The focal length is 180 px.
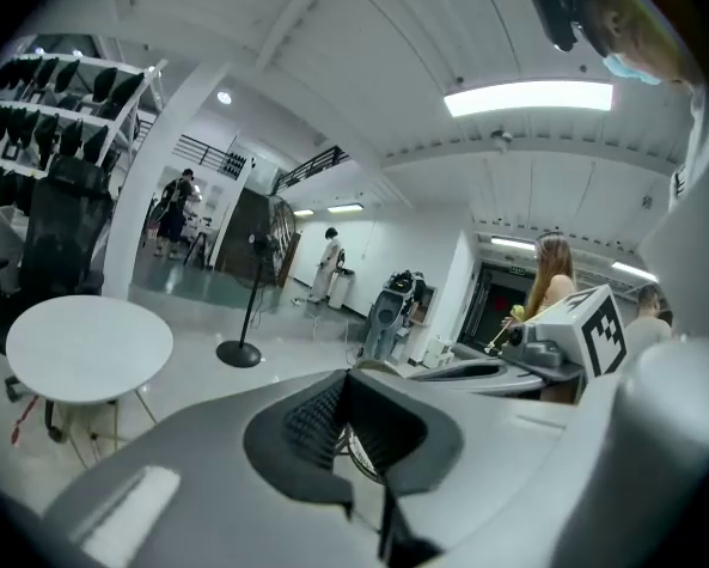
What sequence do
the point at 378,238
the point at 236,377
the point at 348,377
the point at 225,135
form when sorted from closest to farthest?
the point at 348,377 < the point at 236,377 < the point at 378,238 < the point at 225,135

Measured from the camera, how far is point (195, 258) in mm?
2831

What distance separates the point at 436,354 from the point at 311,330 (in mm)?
2079

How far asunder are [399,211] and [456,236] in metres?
1.342

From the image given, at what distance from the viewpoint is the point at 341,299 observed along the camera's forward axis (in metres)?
3.876

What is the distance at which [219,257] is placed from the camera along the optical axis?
297.7 cm

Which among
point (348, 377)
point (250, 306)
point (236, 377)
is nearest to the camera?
point (348, 377)

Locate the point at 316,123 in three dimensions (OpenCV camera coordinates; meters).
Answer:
(-0.447, -1.951, 1.714)

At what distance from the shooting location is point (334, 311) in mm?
3507

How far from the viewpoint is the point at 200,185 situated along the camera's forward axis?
454.2 cm

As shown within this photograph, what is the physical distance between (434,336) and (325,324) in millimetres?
1901

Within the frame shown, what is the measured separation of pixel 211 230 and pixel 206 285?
139.9 centimetres

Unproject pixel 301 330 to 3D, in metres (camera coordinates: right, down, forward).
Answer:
(-0.715, 0.640, 2.352)

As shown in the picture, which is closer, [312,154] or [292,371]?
[292,371]

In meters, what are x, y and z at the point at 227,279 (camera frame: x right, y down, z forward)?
(-2.212, -0.077, 2.738)

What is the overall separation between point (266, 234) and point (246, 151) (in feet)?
26.847

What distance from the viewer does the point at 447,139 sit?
5.327 ft

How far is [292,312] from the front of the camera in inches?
96.45

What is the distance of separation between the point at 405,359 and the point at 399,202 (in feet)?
10.143

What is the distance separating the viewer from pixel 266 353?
1669 millimetres

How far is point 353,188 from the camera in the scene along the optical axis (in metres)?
3.665

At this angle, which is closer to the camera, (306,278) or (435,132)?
(435,132)

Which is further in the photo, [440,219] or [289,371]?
[440,219]
